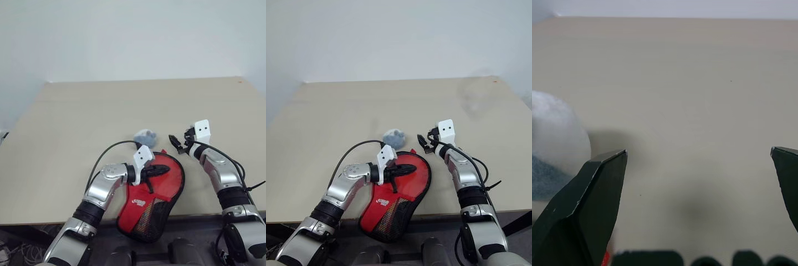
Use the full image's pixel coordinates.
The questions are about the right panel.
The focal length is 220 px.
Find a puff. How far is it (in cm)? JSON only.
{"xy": [532, 144], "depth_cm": 11.6}
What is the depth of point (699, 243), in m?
0.123
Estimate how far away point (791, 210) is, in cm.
8.5
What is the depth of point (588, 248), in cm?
6.1
